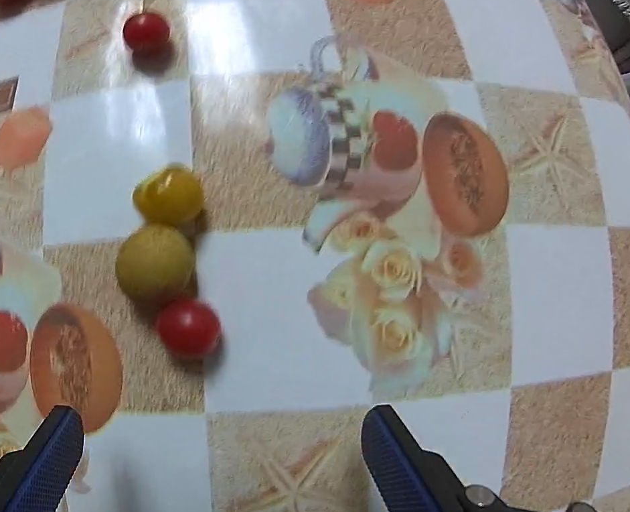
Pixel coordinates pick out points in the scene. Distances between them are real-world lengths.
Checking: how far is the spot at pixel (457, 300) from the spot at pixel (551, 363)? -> 5.7 cm
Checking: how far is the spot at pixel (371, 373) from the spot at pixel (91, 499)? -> 12.3 cm
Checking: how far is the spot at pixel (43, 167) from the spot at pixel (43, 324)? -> 6.5 cm
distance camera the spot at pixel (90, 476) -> 12.7 cm
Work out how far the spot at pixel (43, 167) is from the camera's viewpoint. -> 14.0 cm
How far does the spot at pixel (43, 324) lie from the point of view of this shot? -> 13.2 cm
